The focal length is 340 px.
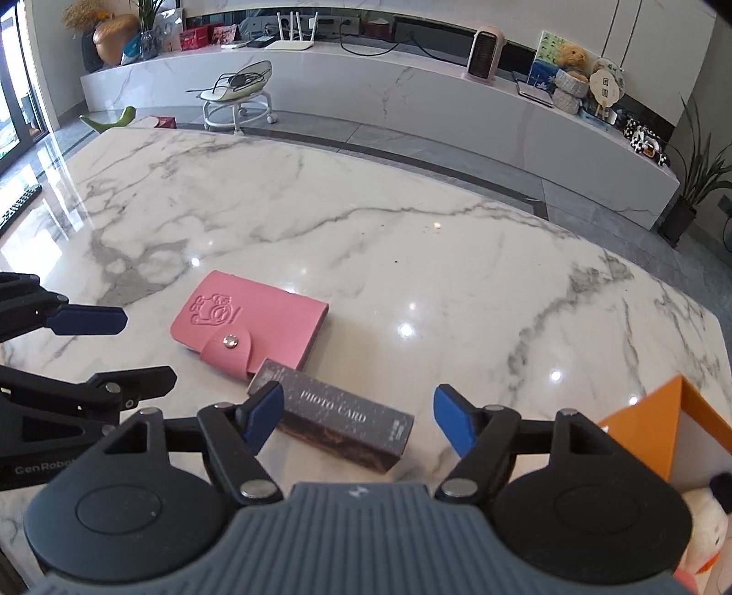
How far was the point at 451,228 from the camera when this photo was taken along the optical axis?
13.52 inches

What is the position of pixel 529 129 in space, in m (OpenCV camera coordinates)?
(0.652, -0.690, 1.080)

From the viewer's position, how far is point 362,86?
117.2 centimetres

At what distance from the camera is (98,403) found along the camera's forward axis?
0.339 ft

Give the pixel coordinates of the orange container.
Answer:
(664,426)

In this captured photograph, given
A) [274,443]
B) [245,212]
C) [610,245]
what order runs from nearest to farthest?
[274,443] → [245,212] → [610,245]

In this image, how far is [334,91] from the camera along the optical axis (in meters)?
1.22

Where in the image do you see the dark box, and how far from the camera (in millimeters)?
[343,419], 167 millimeters

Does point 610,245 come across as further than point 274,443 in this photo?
Yes

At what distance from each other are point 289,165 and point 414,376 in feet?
0.97

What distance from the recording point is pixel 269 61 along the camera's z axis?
1054 mm

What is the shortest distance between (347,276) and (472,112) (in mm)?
1180

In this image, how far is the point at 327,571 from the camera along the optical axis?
38 millimetres

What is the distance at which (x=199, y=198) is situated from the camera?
1.130 feet

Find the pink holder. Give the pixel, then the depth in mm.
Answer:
(250,323), 234 mm

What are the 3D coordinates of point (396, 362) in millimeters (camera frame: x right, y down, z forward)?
(26, 40, 251)

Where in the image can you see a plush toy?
(705, 517)

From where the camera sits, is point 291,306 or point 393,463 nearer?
point 393,463

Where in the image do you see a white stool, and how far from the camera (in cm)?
(236,99), 108.9 cm

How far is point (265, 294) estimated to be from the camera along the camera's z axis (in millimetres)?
251

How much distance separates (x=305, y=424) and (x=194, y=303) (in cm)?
13.3

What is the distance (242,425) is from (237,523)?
0.155ft
